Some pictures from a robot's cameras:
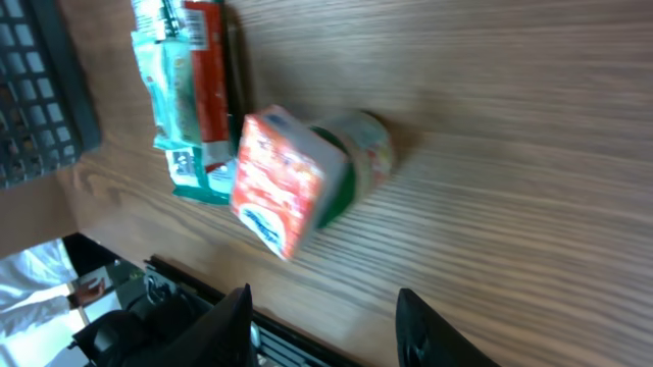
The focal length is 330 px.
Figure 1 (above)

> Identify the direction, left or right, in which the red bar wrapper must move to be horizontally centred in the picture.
right
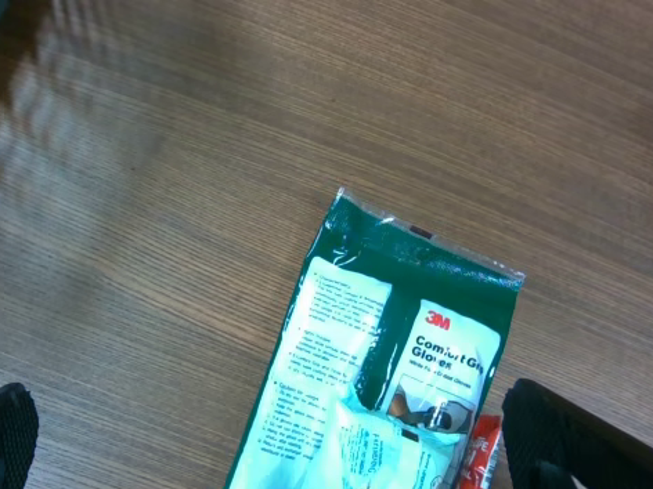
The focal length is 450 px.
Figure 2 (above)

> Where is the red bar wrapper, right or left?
right
